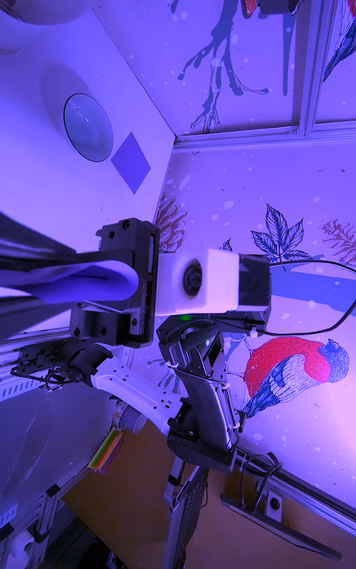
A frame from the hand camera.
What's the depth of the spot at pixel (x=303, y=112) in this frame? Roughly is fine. Around 0.53 m.
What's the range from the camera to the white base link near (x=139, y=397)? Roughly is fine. Around 0.42 m.
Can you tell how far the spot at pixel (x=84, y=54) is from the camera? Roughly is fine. Around 0.42 m.
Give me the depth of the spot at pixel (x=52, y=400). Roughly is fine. Around 0.56 m.
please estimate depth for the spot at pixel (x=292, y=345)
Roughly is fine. Around 0.61 m.
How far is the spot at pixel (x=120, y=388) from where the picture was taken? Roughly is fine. Around 0.44 m.
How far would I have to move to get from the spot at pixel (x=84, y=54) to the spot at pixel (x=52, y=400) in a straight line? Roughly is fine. Around 0.84 m.
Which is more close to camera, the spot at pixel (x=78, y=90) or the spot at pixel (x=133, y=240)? The spot at pixel (x=133, y=240).
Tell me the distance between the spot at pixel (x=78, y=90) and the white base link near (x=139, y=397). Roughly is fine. Around 0.67 m.
